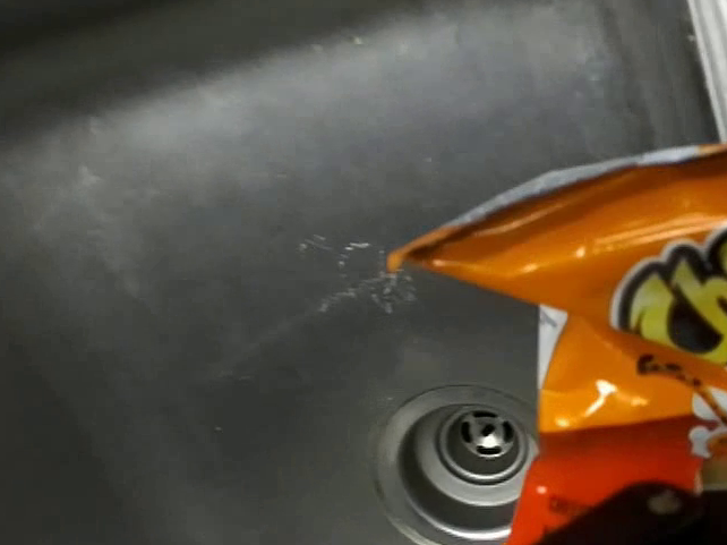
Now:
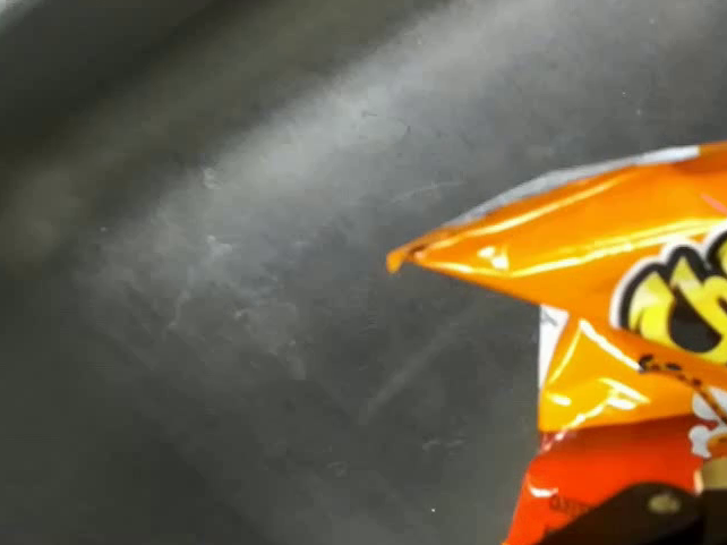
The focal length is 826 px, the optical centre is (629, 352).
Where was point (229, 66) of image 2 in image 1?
[130, 48]
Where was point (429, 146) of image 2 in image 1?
[269, 145]
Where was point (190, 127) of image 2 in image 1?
[90, 83]
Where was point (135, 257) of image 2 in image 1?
[18, 166]
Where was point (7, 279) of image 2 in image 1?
out of view
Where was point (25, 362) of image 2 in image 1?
out of view
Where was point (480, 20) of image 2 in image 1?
[325, 66]
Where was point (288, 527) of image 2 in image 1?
[89, 414]
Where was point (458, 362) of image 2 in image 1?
[259, 313]
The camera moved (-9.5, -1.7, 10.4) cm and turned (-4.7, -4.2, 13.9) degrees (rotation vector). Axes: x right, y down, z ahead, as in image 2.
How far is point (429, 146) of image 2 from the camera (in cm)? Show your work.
Same point in image 1: (269, 145)
Lens distortion: small
With the camera's turn undone = (269, 145) rotated by (4.7, 4.2, -13.9) degrees = (286, 165)
Disparity in x = 286 - 429 = -143 px
Pixels from centre = 286 - 629 = -343 px
Depth = (focal length * move right - pixels from centre * move ahead) / disparity = (826 * (-9.5) - (-343) * 10.4) / (-143) = (-7847 - (-3567.2)) / (-143) = -4279.8 / (-143) = 29.9 cm
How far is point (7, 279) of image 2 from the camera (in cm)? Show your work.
Same point in image 1: out of view, so can't triangulate
Depth: about 29.7 cm
